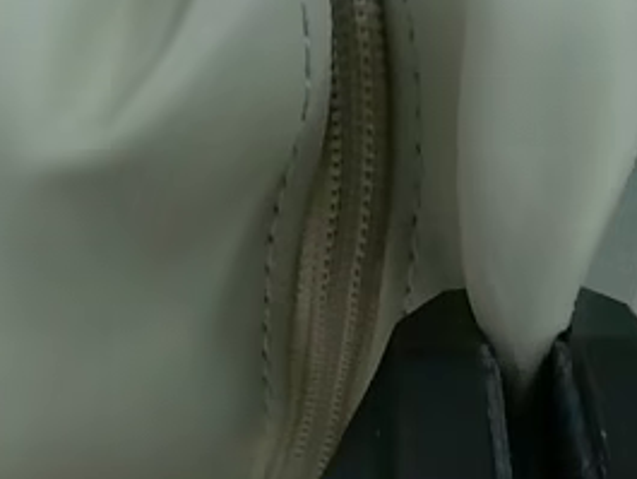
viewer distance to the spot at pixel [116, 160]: 9.1 cm
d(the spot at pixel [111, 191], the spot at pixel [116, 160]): 0.3 cm
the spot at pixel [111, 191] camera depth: 9.2 cm
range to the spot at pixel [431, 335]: 7.6 cm
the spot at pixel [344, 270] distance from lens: 10.2 cm
